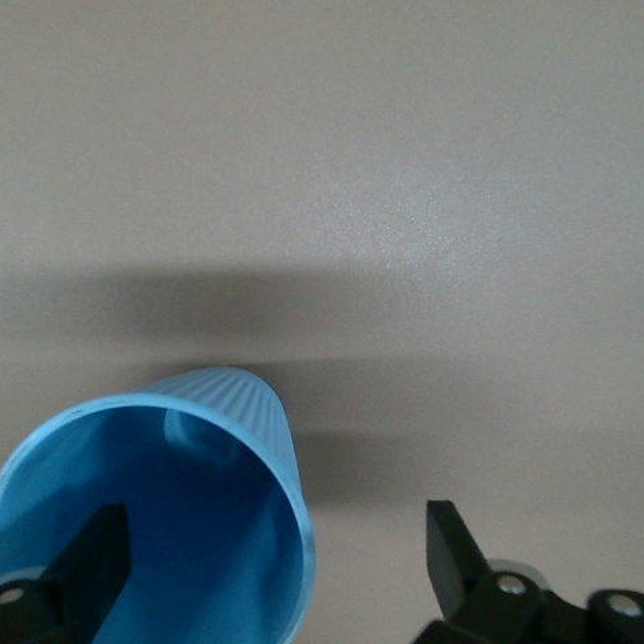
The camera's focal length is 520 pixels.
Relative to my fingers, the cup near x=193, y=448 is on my left.
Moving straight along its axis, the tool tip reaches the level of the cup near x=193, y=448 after 0.064 m.
